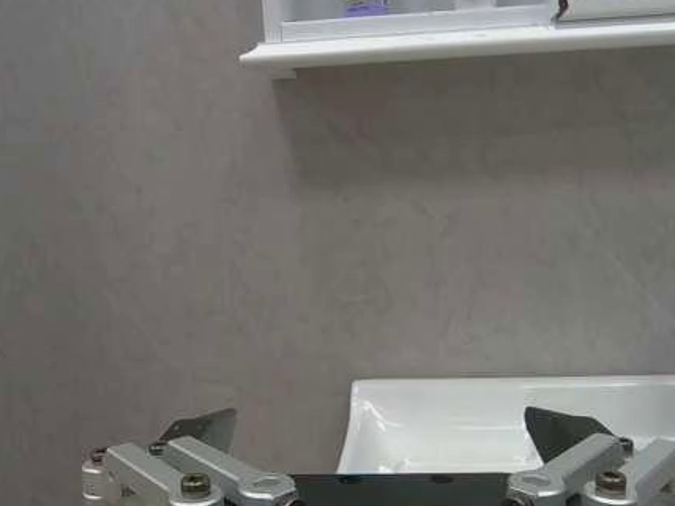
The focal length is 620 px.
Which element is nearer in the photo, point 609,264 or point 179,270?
point 609,264

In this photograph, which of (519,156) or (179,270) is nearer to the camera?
(519,156)

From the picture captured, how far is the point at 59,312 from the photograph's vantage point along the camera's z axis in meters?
0.805

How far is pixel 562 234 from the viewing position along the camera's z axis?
2.321 ft

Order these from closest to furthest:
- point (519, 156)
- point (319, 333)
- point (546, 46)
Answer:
point (546, 46), point (519, 156), point (319, 333)

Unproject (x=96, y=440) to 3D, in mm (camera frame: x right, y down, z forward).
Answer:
(-325, 254, 833)

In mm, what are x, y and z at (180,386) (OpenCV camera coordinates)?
(-204, 174, 804)

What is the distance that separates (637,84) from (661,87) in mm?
25

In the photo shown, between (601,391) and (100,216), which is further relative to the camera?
(100,216)

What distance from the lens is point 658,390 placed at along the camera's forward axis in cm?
70.4

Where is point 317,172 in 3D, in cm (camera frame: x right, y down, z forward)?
(-2.3, -9.3, 72.9)

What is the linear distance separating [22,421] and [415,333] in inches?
21.55

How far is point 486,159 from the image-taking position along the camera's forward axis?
70.3 cm

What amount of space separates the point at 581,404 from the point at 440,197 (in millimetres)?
292

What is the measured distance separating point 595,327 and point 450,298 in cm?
17.3

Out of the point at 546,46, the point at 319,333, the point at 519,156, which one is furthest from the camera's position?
the point at 319,333

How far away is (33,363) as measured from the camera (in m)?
0.823

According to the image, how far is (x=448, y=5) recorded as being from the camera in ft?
2.230

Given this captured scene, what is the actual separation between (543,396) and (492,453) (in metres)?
0.092

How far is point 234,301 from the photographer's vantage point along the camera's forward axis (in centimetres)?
77.3

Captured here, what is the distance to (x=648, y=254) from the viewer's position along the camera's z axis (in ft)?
2.297

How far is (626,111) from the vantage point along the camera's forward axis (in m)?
0.675

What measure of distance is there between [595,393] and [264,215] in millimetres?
442
